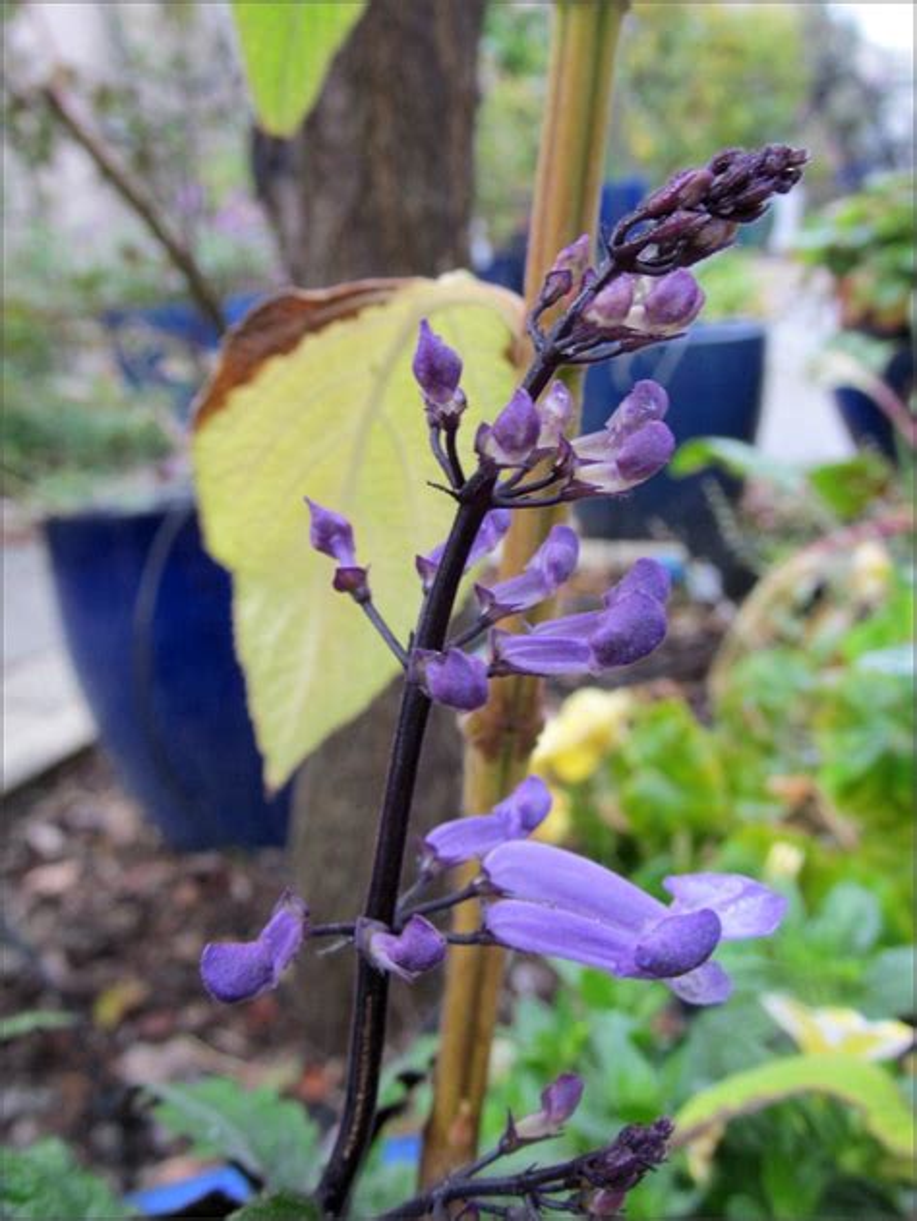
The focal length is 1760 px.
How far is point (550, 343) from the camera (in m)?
0.167
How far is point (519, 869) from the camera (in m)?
0.188
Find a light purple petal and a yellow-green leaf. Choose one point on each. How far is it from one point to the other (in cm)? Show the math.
Light purple petal: pixel (569, 885), depth ≈ 18.7 cm
Yellow-green leaf: pixel (349, 463), depth ≈ 24.6 cm
Offset in the image plane ≈ 5.7 cm
Depth offset = 24.6 − 18.7 = 5.9 cm
Total distance = √(offset in the image plane² + depth offset²) = √(5.7² + 5.9²) = 8.2 cm
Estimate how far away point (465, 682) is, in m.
0.167
